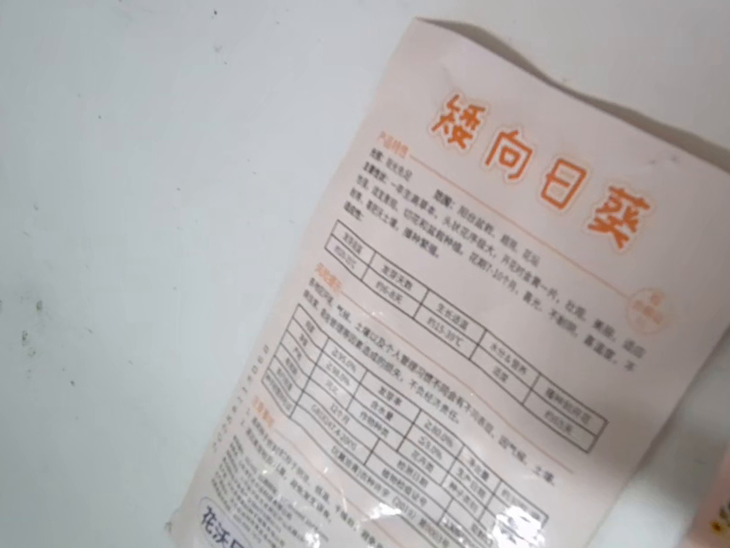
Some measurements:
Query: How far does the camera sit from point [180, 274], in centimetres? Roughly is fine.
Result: Roughly 21 cm.
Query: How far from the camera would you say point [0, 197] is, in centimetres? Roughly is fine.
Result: Roughly 27 cm.
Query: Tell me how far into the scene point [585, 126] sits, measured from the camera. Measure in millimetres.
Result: About 140 mm.
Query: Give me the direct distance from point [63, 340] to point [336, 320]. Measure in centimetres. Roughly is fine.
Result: That's roughly 13 cm.
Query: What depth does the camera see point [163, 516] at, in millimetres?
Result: I'd say 206 mm.
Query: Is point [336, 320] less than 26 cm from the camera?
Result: Yes
